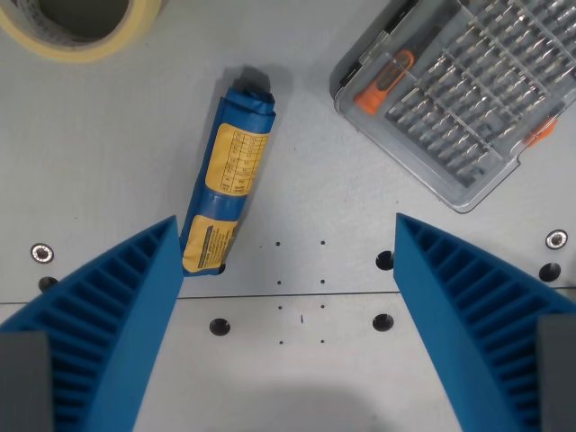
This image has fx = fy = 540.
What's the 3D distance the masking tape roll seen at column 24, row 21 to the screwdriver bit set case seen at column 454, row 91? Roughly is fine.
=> Roughly 28 cm.
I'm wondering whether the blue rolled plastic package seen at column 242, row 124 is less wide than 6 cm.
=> Yes.
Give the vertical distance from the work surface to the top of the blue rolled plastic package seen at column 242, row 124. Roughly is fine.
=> Roughly 3 cm.
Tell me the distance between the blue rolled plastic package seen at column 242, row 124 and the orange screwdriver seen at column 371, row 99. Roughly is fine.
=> Roughly 9 cm.
